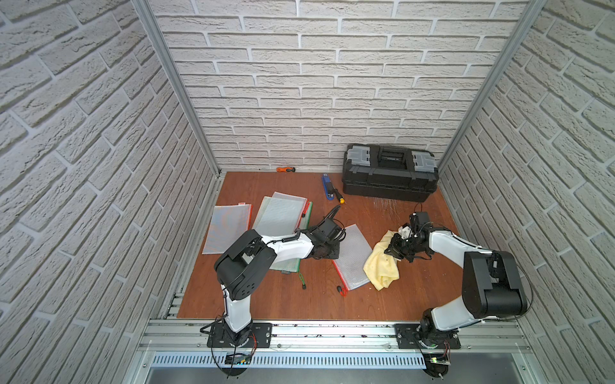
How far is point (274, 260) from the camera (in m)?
0.500
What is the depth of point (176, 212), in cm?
92.4
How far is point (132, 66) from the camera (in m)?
0.687
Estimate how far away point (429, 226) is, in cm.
76.6
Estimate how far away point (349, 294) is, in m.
0.839
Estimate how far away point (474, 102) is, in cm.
94.8
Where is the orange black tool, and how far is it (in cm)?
(278, 169), 123.7 cm
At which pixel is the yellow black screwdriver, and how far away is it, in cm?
(341, 199), 109.3 cm
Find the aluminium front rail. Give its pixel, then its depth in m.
(506, 336), 0.769 m
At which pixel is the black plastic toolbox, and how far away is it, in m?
(370, 170), 1.003 m
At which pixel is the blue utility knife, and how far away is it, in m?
(328, 186), 1.158 m
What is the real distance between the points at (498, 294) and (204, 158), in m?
1.206
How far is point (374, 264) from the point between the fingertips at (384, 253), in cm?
6.0
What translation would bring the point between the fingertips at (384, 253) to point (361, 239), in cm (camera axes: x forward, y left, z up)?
6.7, 7.9, 4.1
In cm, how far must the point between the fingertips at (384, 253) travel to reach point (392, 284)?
11.7
